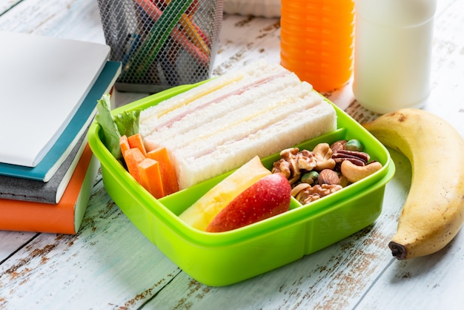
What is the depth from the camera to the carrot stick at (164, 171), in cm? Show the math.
Edges: (155, 149), (174, 192)
Physical span parallel to the image plane ~ 3.3 cm
Span in pixels = sqrt((174 - 155)**2 + (192 - 149)**2) = 47 px
Focal length ~ 1130 px
Depth = focal length * physical span / span in pixels = 1130 * 3.3 / 47 = 79.3 cm
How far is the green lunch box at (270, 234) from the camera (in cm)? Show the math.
Edges: (104, 188), (394, 168)
Physical span parallel to the image plane ~ 19.4 cm
Span in pixels = sqrt((394 - 104)**2 + (188 - 168)**2) = 291 px
Depth = focal length * physical span / span in pixels = 1130 * 19.4 / 291 = 75.3 cm
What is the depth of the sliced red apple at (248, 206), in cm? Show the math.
Edges: (206, 229), (291, 197)
Physical span parallel to the image plane ~ 5.9 cm
Span in pixels = sqrt((291 - 206)**2 + (229 - 197)**2) = 91 px
Depth = focal length * physical span / span in pixels = 1130 * 5.9 / 91 = 73.3 cm
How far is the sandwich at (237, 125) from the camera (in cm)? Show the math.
Edges: (147, 149), (311, 85)
Physical span parallel to the image plane ~ 12.9 cm
Span in pixels = sqrt((311 - 147)**2 + (149 - 85)**2) = 176 px
Depth = focal length * physical span / span in pixels = 1130 * 12.9 / 176 = 82.8 cm
